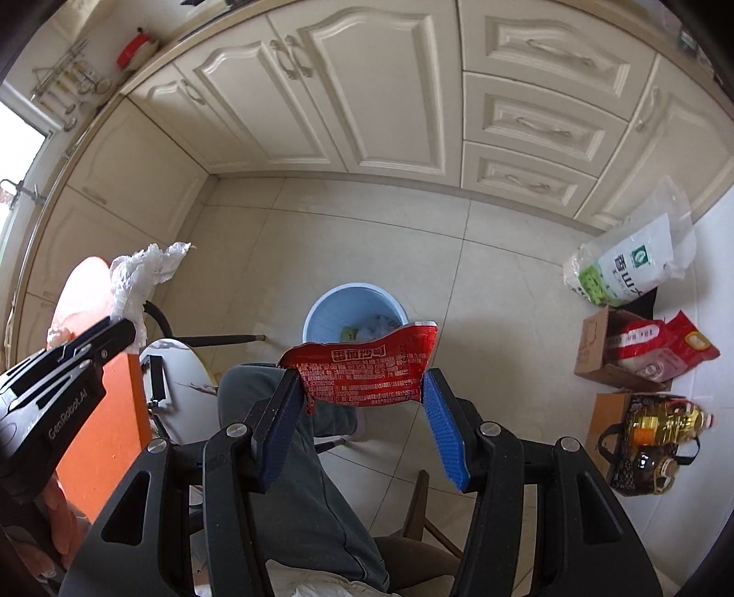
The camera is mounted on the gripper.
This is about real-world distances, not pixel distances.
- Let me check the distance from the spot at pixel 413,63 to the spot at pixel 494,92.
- Approximately 180 millimetres
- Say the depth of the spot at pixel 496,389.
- Approximately 723 millimetres
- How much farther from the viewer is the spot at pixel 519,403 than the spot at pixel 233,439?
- Approximately 627 millimetres
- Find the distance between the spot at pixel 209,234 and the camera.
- Approximately 1157 millimetres
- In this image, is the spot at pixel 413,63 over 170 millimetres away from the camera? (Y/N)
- Y
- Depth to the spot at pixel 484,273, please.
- Approximately 814 millimetres
